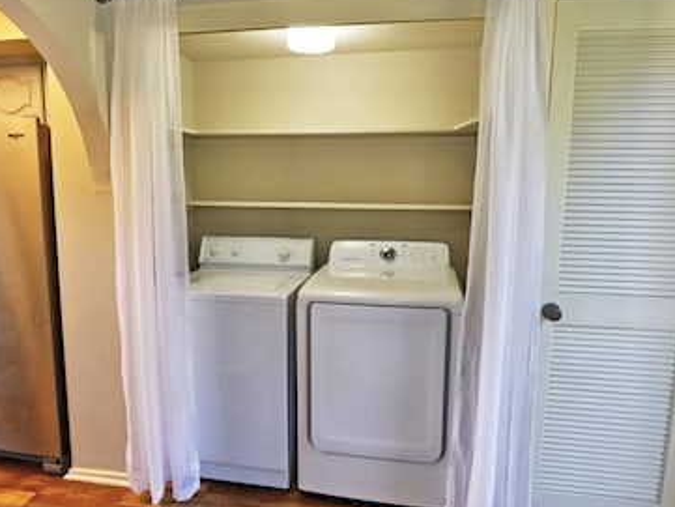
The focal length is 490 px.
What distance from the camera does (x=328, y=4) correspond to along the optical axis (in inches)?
78.9

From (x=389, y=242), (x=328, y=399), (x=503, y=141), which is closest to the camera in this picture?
(x=503, y=141)

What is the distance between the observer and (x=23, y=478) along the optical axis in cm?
249

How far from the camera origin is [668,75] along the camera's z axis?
1.82m

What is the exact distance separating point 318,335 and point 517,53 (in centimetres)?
138

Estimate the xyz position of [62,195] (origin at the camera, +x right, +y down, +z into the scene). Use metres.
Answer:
(-1.31, -0.28, 2.29)

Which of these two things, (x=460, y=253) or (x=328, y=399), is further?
(x=460, y=253)

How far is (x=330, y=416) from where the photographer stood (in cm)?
226

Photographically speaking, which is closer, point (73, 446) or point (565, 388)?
point (565, 388)

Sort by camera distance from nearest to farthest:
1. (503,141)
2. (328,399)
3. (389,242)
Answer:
1. (503,141)
2. (328,399)
3. (389,242)

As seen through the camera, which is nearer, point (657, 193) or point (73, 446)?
point (657, 193)

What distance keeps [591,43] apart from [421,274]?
4.07 feet

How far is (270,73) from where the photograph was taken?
285 centimetres

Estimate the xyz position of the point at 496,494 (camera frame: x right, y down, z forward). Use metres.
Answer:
(0.65, 0.99, 2.05)

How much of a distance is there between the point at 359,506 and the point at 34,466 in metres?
1.75

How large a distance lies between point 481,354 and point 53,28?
2070mm

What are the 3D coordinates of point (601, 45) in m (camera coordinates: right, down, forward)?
(0.97, -0.77, 1.84)

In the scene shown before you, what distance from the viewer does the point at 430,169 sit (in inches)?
110

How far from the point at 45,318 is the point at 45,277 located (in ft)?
0.69

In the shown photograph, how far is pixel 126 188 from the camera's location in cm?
212

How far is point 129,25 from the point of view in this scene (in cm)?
202

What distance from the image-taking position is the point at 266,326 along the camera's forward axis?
2263 millimetres

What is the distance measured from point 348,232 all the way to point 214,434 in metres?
1.31
